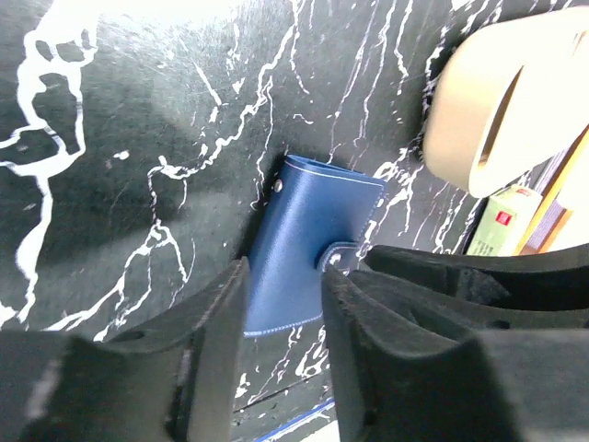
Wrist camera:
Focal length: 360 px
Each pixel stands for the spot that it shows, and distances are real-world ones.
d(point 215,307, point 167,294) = 9.3 centimetres.
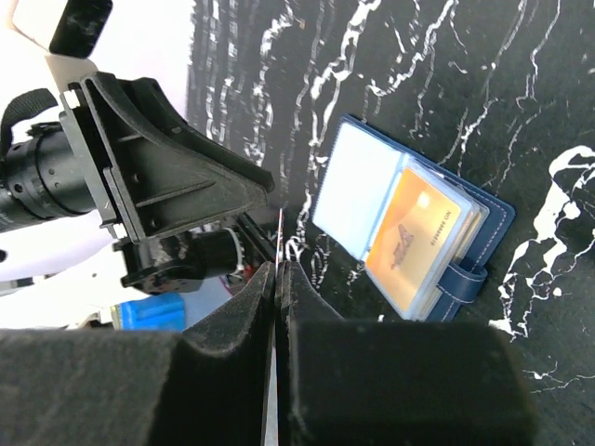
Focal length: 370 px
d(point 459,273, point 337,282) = 14.1 centimetres.
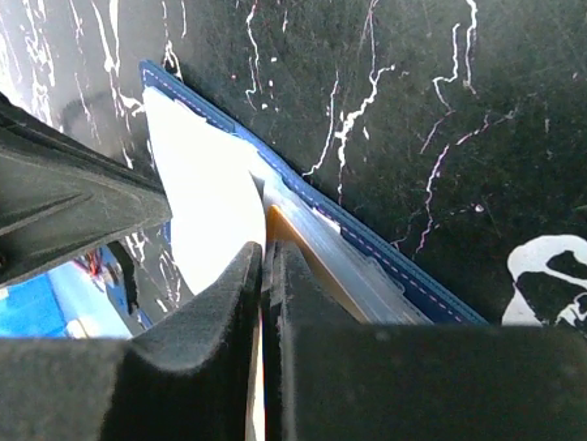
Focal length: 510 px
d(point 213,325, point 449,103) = 6.4 centimetres.
